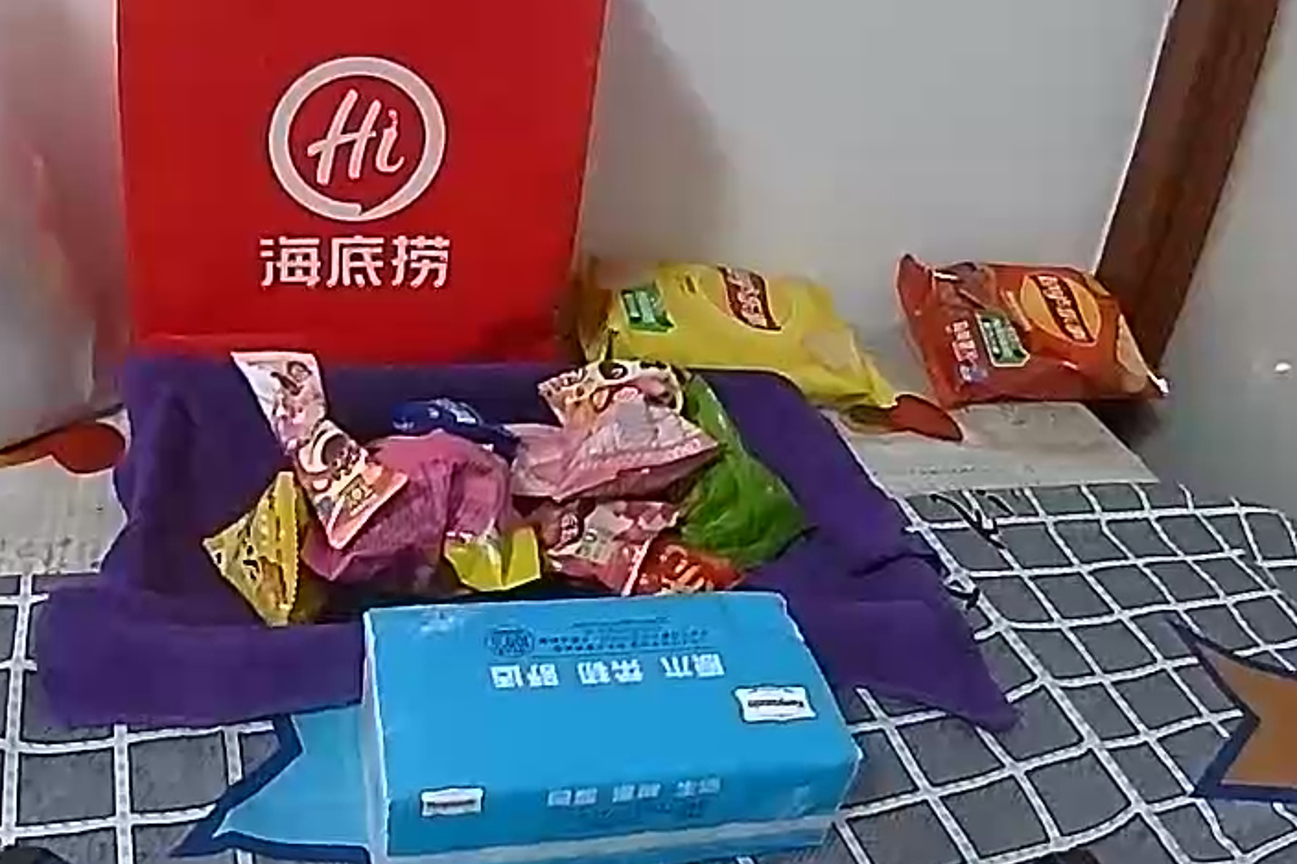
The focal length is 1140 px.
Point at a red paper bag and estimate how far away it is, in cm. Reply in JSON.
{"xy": [358, 78], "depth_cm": 49.2}
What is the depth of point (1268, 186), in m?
0.65
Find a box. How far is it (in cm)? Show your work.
Location: (531, 735)
Endpoints: (362, 751), (840, 720)
Apparent size = √((840 - 362)² + (751 - 720)²) = 479 px
True size ≈ 15.6 cm
Depth = focal length × true size / apparent size = 1140 × 15.6 / 479 = 37.1 cm
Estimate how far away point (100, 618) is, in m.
0.39
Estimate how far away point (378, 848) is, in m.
0.35
